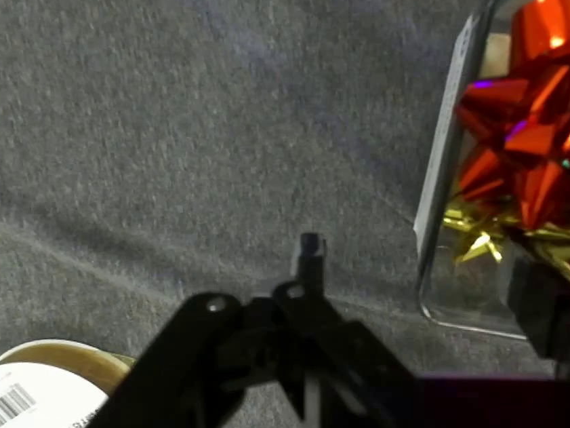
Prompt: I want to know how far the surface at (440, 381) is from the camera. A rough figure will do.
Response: About 88 mm.

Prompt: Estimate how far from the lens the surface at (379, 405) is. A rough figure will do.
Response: It's about 76 mm away.

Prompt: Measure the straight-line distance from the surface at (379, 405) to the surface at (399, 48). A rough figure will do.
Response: About 158 mm apart.

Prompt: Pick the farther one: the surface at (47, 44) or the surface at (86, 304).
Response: The surface at (86, 304) is deeper.

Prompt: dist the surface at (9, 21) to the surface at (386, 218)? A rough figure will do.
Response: roughly 182 mm

